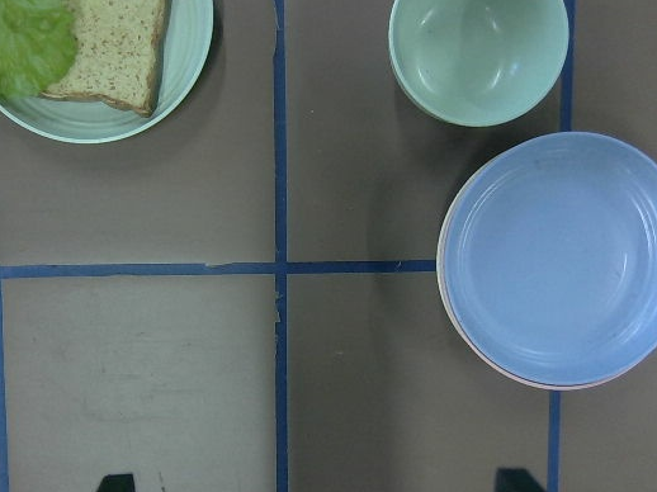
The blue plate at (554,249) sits 42.3 centimeters from the gripper's fingertips.
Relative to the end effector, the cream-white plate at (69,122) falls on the left.
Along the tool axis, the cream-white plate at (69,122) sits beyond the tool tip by 33.5 centimeters.
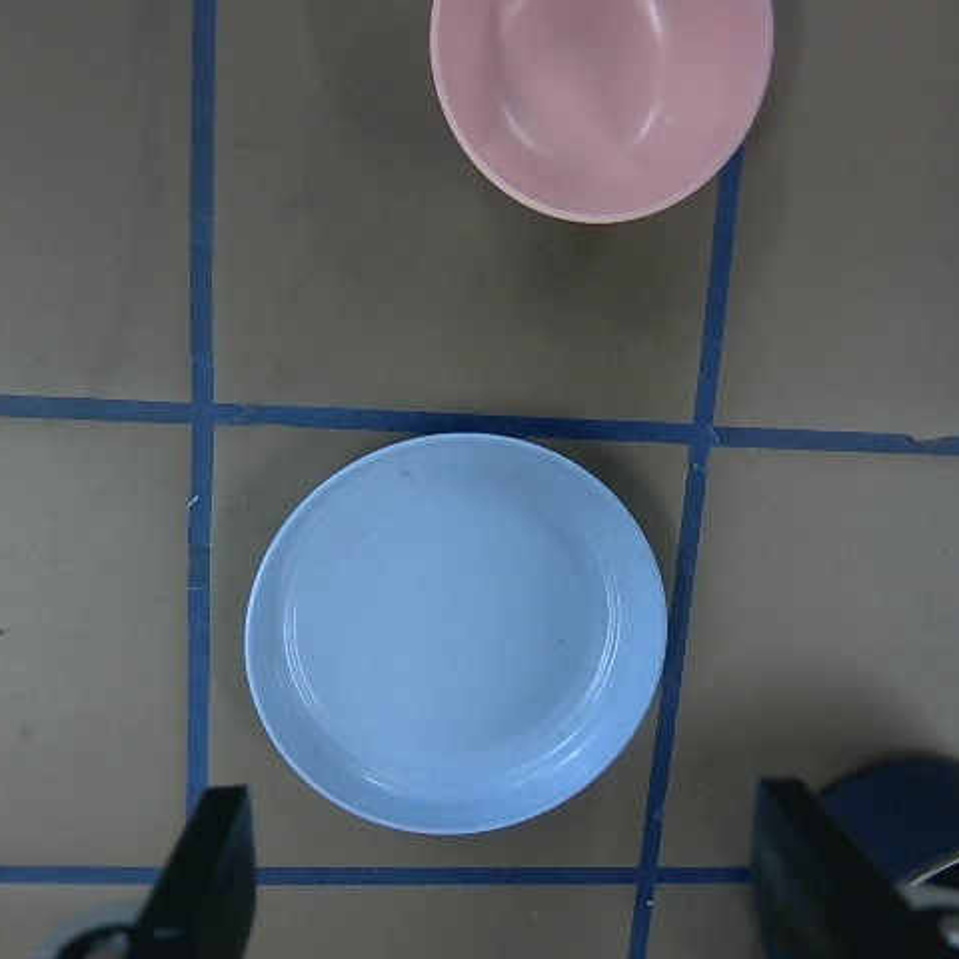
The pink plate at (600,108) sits 33.9 centimeters from the gripper's fingertips.
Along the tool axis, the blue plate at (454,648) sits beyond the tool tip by 29.8 centimeters.
